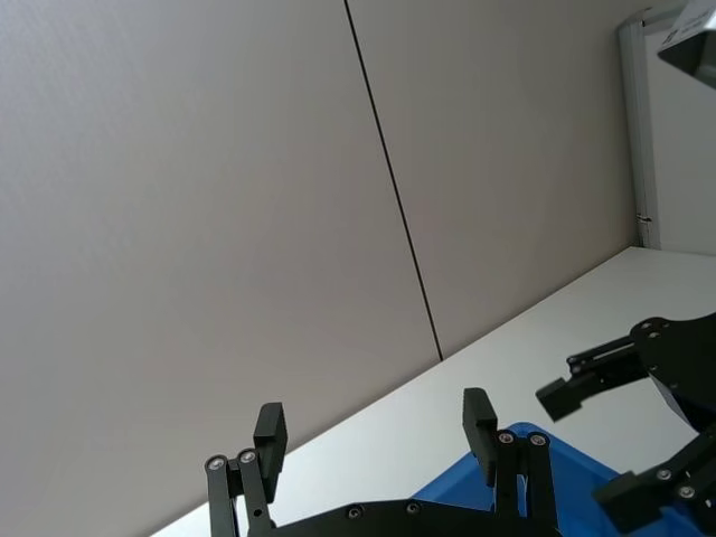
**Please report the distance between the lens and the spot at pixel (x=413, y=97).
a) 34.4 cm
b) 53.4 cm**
b

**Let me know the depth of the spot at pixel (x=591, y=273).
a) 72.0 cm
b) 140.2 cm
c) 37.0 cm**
a

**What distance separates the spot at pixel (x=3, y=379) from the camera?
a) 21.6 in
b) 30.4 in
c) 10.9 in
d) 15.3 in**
d

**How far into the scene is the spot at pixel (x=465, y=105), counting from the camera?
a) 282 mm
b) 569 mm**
b

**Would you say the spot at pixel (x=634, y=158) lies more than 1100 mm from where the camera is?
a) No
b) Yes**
a

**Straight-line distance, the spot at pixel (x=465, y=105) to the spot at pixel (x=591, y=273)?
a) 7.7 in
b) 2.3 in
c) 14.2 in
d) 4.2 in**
c

